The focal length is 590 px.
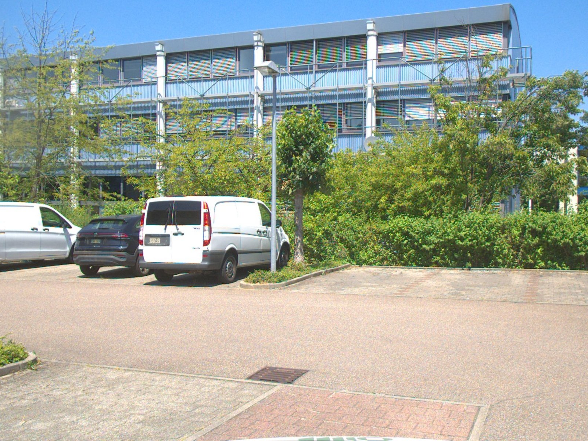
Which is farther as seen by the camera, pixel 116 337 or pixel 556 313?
pixel 556 313

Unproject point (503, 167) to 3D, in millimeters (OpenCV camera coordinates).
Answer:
(6478, -1563, 18136)

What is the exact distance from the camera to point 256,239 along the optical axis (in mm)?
14527

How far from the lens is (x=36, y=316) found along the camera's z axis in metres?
9.80

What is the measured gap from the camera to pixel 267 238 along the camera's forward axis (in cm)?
1519

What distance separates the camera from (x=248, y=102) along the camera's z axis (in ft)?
102

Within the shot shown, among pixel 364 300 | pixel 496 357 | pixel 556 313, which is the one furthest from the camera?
pixel 364 300

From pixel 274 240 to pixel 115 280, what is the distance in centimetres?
420

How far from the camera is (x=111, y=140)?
31078 millimetres

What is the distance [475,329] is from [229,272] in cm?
664

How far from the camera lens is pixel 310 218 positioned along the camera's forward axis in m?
17.7

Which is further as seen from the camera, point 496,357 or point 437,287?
point 437,287

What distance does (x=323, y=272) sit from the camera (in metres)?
14.4

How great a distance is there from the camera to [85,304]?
10.8 m

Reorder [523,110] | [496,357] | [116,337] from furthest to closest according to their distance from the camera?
[523,110] > [116,337] > [496,357]

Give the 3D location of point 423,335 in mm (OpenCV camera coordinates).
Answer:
(1681, 1425, 7658)

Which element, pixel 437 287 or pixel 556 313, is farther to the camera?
pixel 437 287

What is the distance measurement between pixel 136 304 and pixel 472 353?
6191 millimetres

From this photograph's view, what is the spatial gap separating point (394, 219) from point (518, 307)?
705 centimetres

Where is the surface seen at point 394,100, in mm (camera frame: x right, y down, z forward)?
(4777, -5464, 28178)

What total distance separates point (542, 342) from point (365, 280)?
6265 millimetres

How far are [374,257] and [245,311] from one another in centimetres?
765

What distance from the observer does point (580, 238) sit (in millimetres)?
14373
